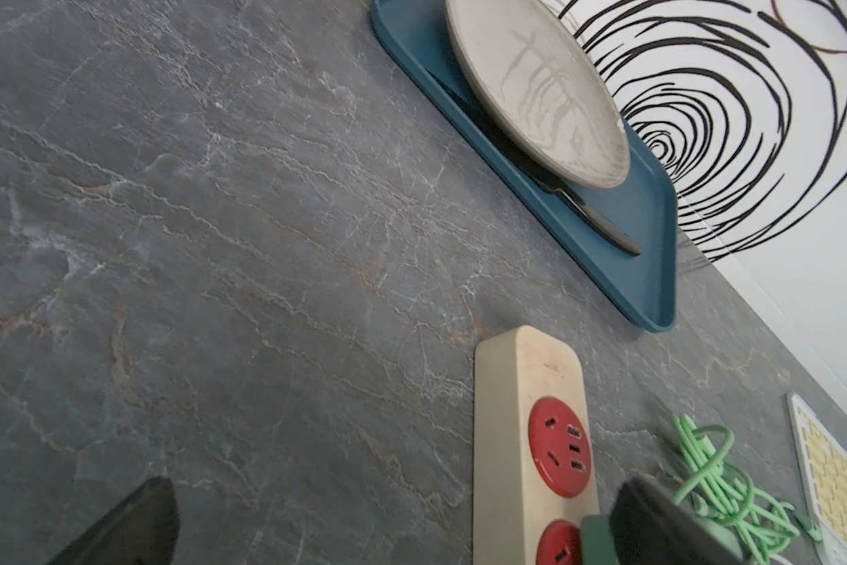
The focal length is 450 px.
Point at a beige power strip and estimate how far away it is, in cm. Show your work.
Position in the image: (526, 367)
Endpoints: (474, 481), (595, 482)
Apparent size = sqrt((595 - 474)^2 + (482 - 481)^2) = 121 px
Actual size: about 5.1 cm
Distance from the camera = focal length * actual size / apparent size = 450 * 5.1 / 121 = 19.0 cm
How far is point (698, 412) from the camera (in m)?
0.328
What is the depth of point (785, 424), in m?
0.405
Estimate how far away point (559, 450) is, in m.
0.190
